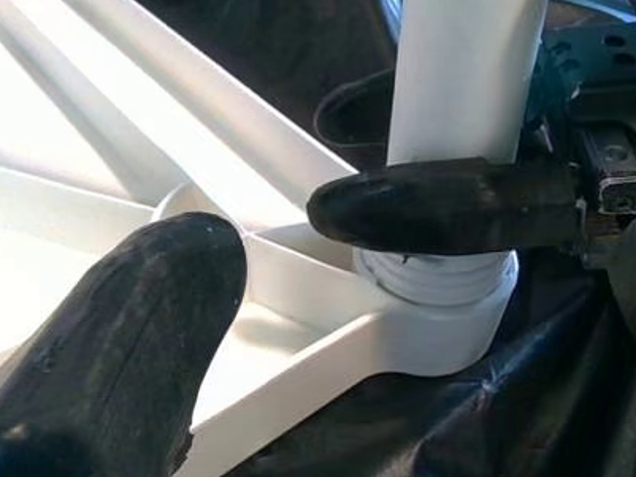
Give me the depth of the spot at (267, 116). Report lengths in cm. roughly 26.5 cm
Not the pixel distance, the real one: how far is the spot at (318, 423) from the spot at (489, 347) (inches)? roughly 2.5 in
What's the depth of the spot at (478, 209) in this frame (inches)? roughly 6.3 in
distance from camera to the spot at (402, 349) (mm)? roughly 202 mm
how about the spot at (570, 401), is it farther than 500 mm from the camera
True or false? false
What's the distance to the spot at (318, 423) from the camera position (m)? roughly 0.194 m
